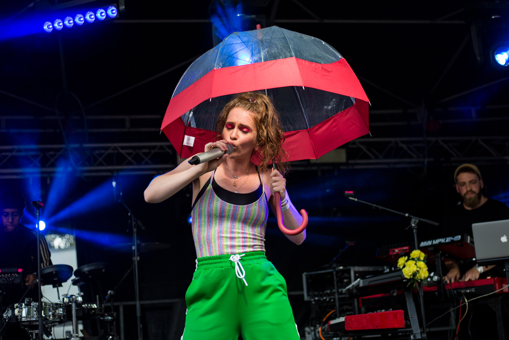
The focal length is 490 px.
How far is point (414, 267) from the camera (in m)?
4.44
